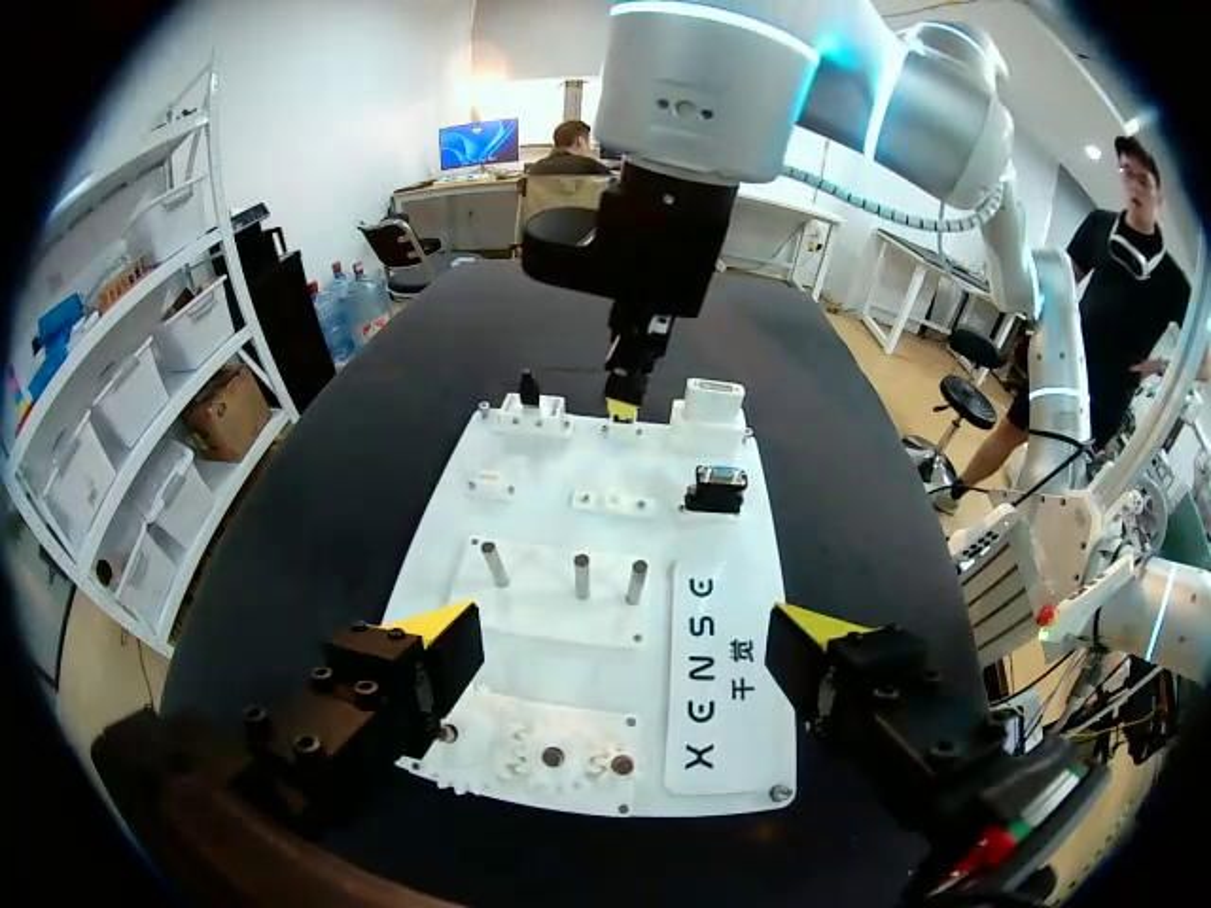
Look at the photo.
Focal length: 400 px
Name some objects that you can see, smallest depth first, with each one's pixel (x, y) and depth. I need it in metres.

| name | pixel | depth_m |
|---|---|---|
| white assembly board | [623, 672] | 0.201 |
| metal peg | [638, 574] | 0.204 |
| metal peg | [492, 558] | 0.206 |
| white plastic connector block | [710, 417] | 0.307 |
| white plastic connector block | [549, 419] | 0.319 |
| office chair | [411, 263] | 0.948 |
| computer monitor | [479, 142] | 2.075 |

